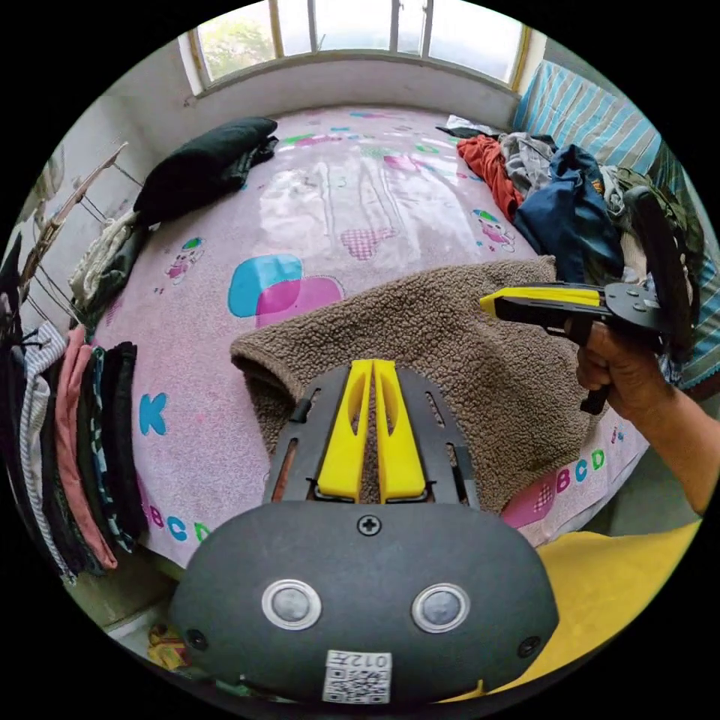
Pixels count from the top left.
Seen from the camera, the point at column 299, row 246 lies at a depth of 13.6 in.
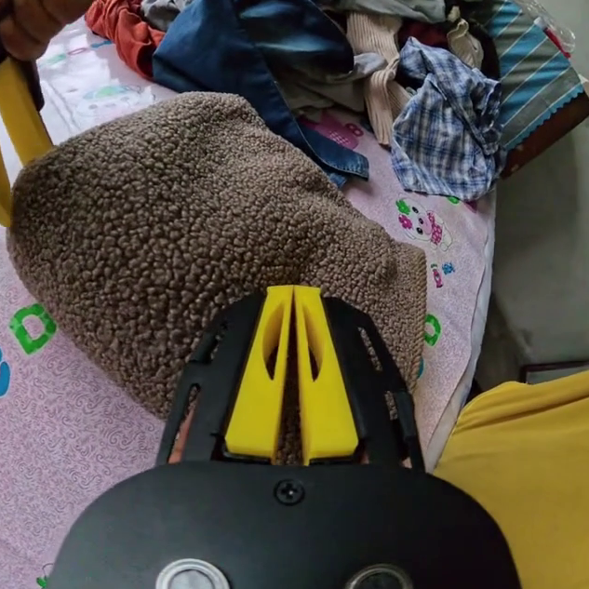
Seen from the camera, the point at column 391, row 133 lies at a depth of 19.2 in.
